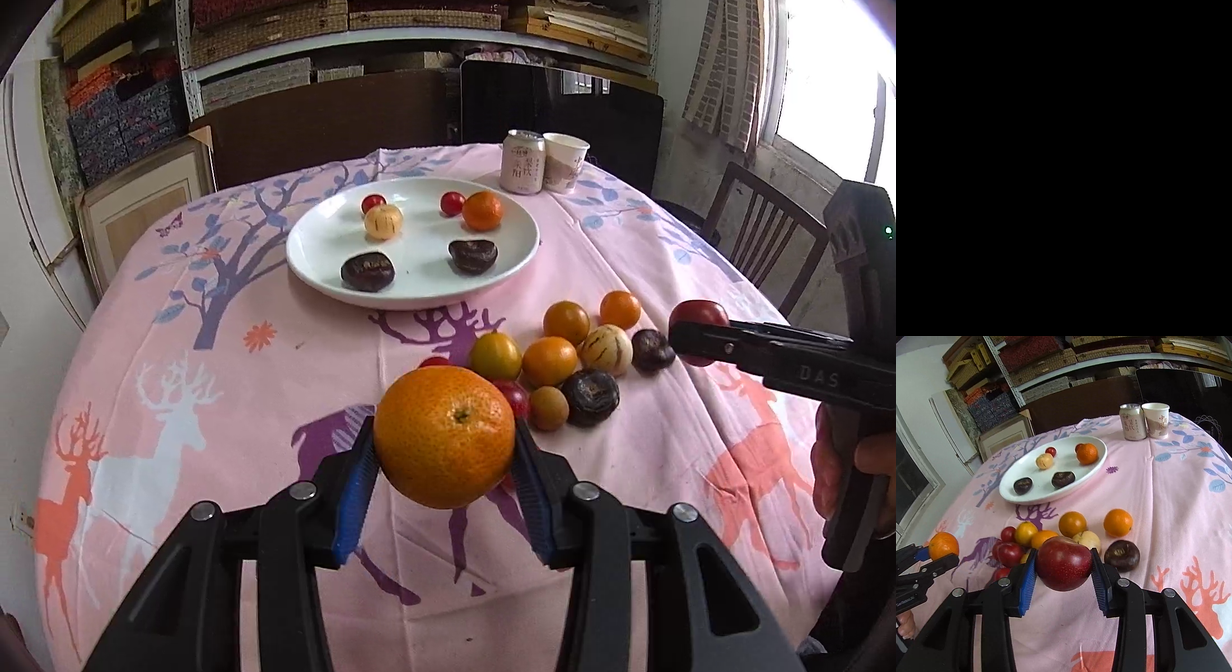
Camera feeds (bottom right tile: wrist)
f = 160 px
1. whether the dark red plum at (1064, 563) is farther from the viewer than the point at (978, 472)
No.
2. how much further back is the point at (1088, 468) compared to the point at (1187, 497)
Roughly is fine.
14 centimeters.
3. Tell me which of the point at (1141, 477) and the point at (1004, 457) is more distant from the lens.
The point at (1004, 457).
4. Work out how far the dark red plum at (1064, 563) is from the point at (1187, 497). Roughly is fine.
21 centimeters.
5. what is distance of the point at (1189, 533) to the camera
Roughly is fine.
15 centimeters.
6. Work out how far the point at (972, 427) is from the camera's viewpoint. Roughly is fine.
133 centimeters.
